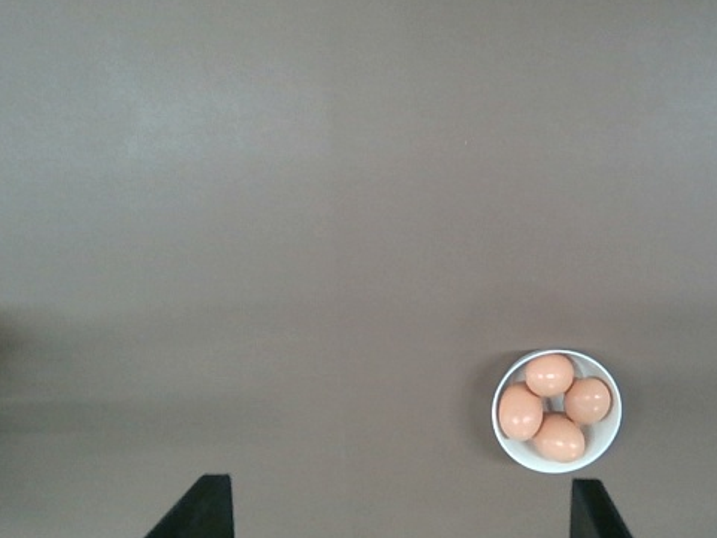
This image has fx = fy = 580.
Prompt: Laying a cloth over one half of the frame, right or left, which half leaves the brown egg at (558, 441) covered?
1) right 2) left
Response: 1

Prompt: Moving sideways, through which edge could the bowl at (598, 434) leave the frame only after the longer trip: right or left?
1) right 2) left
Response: 2

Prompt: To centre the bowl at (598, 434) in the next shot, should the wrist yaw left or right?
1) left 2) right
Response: 2

